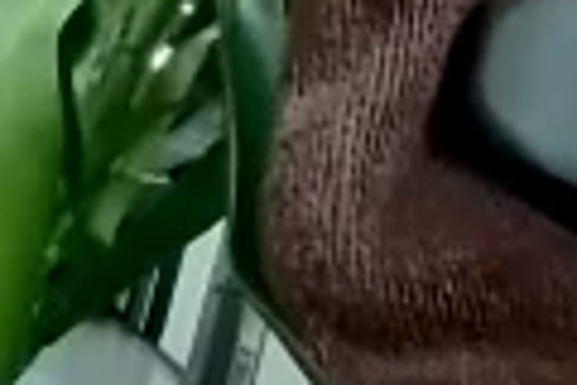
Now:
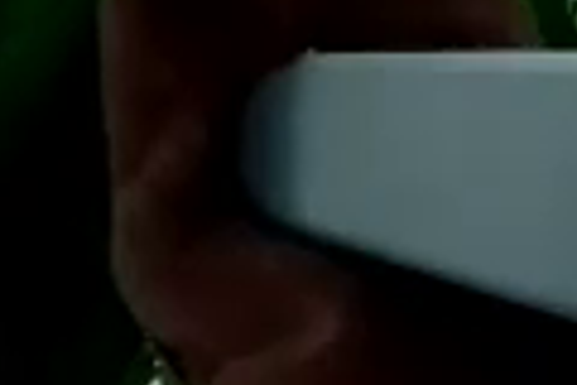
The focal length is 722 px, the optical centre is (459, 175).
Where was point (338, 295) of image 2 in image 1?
moved
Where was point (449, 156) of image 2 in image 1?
moved
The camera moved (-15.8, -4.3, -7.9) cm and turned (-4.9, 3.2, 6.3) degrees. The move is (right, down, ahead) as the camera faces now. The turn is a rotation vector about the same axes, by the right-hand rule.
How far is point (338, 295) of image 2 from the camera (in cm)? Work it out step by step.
Match in image 1: it moved, so can't triangulate
Estimated depth ≈ 11.3 cm
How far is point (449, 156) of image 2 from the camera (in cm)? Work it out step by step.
Match in image 1: it moved, so can't triangulate
Estimated depth ≈ 10.4 cm
